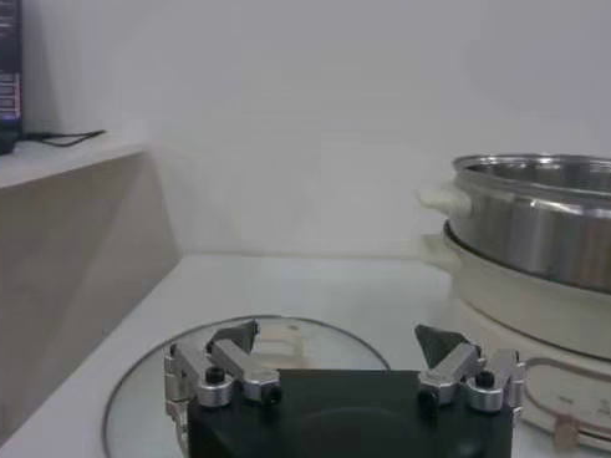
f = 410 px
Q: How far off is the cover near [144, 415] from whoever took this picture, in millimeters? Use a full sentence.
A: Along the camera's viewing axis, the cover near [144, 415] is 381 millimetres out.
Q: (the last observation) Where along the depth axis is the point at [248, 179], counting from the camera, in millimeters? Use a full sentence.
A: Measured from the camera, the point at [248, 179] is 746 millimetres away.
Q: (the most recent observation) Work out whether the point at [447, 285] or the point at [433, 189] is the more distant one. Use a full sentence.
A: Of the point at [447, 285] and the point at [433, 189], the camera is farther from the point at [447, 285].
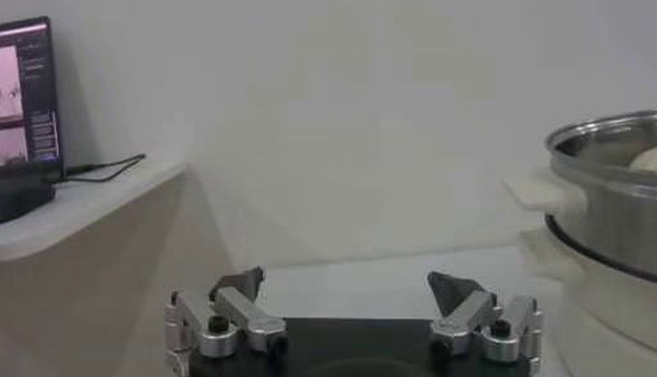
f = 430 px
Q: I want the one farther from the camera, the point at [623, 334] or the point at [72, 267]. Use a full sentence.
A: In terms of distance to the camera, between the point at [623, 334] and the point at [72, 267] the larger belongs to the point at [72, 267].
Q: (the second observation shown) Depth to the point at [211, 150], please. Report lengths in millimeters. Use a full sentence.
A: The point at [211, 150] is at a depth of 704 millimetres.
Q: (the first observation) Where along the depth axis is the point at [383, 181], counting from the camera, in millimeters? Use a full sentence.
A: The depth of the point at [383, 181] is 734 millimetres.
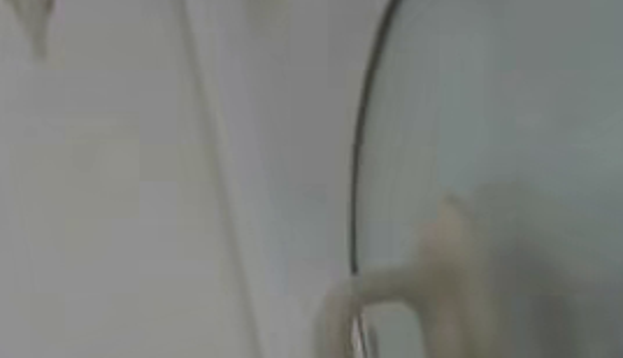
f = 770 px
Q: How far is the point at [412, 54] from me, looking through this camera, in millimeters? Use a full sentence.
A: The image puts the point at [412, 54] at a depth of 286 millimetres.
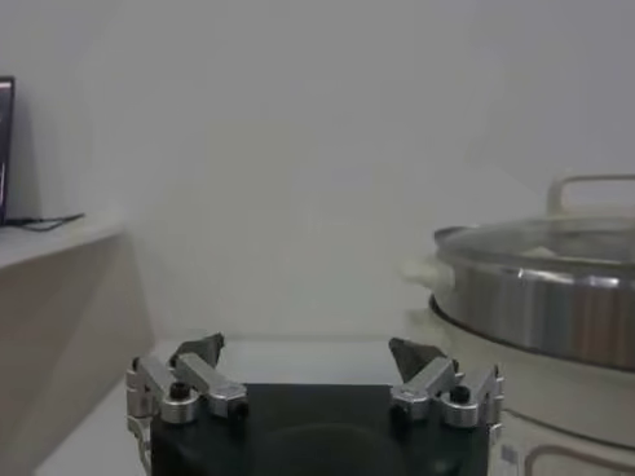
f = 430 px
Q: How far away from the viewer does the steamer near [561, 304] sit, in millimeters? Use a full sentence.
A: From the lens, the steamer near [561, 304] is about 305 millimetres away.
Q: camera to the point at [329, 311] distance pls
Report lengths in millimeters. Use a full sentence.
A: The image puts the point at [329, 311] at a depth of 753 millimetres.
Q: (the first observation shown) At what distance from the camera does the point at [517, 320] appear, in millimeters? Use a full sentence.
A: The z-distance from the camera to the point at [517, 320] is 342 millimetres.
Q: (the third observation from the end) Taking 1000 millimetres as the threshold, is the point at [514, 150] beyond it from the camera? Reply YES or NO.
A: NO
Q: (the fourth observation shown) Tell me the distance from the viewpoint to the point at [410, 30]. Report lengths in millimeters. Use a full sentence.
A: The point at [410, 30] lies at roughly 722 millimetres from the camera.
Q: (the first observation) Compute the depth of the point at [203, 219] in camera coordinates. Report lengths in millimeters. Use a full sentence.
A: The point at [203, 219] sits 767 millimetres from the camera.
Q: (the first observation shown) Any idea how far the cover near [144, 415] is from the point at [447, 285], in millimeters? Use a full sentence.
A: The straight-line distance between the cover near [144, 415] and the point at [447, 285] is 474 millimetres.
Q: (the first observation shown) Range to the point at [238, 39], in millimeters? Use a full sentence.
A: The depth of the point at [238, 39] is 691 millimetres.
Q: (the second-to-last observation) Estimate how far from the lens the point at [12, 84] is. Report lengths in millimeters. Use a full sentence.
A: The distance between the lens and the point at [12, 84] is 592 millimetres.
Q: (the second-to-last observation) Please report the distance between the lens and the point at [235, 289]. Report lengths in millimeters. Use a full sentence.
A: The distance between the lens and the point at [235, 289] is 580 millimetres.
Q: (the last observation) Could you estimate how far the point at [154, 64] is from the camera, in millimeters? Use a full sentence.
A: From the lens, the point at [154, 64] is about 715 millimetres away.
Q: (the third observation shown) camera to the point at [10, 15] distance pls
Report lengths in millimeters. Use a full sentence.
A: Along the camera's viewing axis, the point at [10, 15] is 610 millimetres out.
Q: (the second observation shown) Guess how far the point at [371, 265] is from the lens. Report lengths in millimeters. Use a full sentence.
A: Along the camera's viewing axis, the point at [371, 265] is 688 millimetres out.
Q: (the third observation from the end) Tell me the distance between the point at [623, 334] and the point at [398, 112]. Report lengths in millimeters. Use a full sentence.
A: distance from the point at [623, 334] to the point at [398, 112] is roughly 432 millimetres
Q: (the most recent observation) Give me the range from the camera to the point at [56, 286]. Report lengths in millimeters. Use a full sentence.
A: Seen from the camera, the point at [56, 286] lies at a depth of 738 millimetres.
